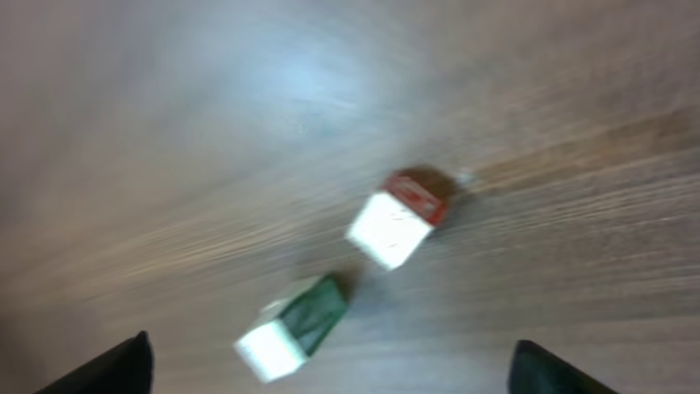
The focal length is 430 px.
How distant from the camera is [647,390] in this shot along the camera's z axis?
0.700ft

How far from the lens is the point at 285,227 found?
276 millimetres

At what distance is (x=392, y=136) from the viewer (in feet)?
0.73

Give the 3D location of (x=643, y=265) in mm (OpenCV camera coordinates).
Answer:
(130, 30, 194)

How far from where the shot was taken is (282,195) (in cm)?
26.8

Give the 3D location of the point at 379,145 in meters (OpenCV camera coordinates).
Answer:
(0.015, -0.027, 0.227)

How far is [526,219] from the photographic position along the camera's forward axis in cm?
20.8

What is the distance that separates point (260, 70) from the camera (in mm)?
242

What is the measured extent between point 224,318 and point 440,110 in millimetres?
241

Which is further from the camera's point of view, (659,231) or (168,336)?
(168,336)

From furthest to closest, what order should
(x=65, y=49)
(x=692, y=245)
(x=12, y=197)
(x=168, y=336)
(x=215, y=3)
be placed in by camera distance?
1. (x=12, y=197)
2. (x=168, y=336)
3. (x=65, y=49)
4. (x=215, y=3)
5. (x=692, y=245)

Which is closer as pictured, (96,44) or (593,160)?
(593,160)

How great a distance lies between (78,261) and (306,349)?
307mm

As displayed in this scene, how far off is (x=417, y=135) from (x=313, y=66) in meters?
0.07

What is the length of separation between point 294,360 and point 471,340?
0.332 ft

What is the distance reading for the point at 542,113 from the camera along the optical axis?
0.620 feet

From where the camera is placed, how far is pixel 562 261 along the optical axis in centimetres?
20.8
